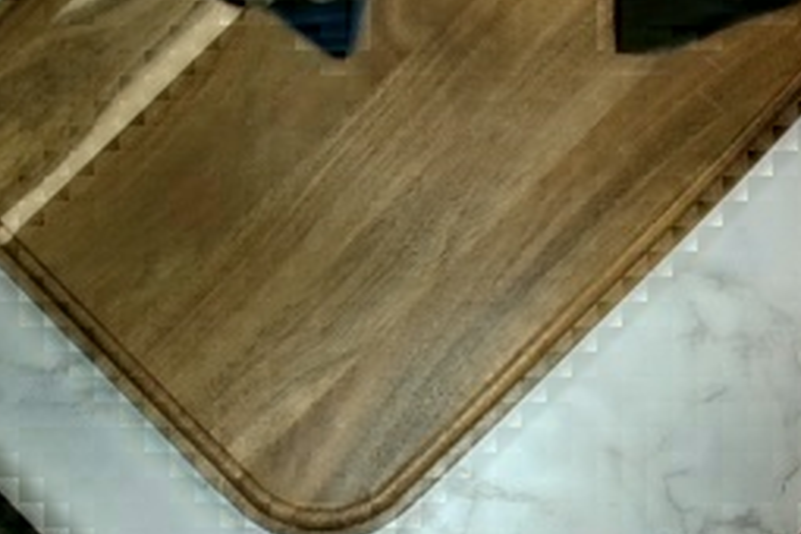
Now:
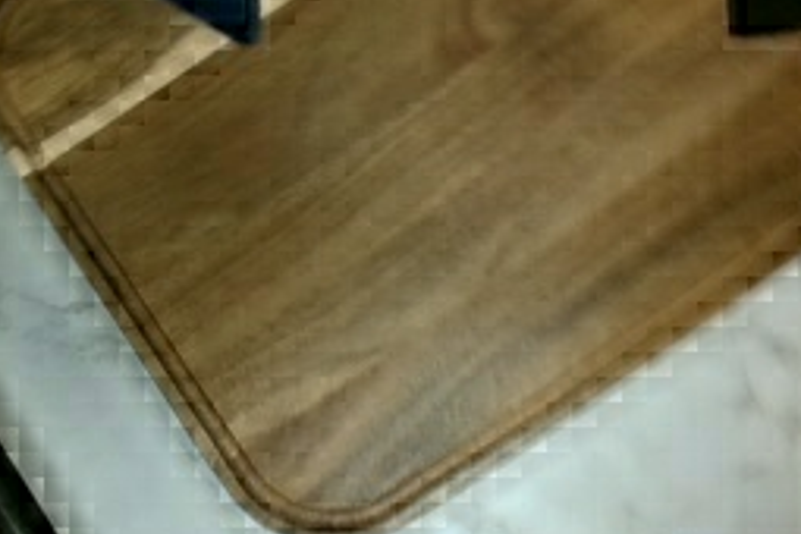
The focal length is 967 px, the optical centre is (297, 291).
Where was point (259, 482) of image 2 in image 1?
[266, 496]
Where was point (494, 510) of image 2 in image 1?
[488, 475]
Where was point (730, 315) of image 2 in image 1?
[671, 260]
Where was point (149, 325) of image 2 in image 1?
[135, 370]
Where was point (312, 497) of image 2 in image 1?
[318, 499]
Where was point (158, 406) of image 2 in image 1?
[158, 444]
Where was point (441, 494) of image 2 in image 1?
[437, 471]
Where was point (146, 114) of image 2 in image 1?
[96, 172]
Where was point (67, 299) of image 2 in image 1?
[53, 361]
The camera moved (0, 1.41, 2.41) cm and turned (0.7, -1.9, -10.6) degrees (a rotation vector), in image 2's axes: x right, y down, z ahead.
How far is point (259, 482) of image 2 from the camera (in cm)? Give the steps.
Same point in image 1: (266, 496)
Lens distortion: small
Without the rotation = (266, 496) rotated by (-0.7, 1.9, 10.6) degrees = (260, 502)
Shift in y = 502 - 482 = 20 px
Pixels from centre = 502 - 291 = 211 px
Depth = (focal length · move down - pixels from centre · move ahead) / shift = (967 · 1.41 - 211 · 2.41) / 20 = (1363.47 - 508.51) / 20 = 854.96 / 20 = 42.7 cm
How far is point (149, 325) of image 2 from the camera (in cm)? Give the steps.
Same point in image 1: (135, 370)
Lens distortion: small
Without the rotation = (135, 370) rotated by (-0.7, 1.9, 10.6) degrees = (155, 353)
Shift in y = 353 - 325 = 28 px
Pixels from centre = 353 - 291 = 62 px
Depth = (focal length · move down - pixels from centre · move ahead) / shift = (967 · 1.41 - 62 · 2.41) / 28 = (1363.47 - 149.42) / 28 = 1214.05 / 28 = 43.4 cm
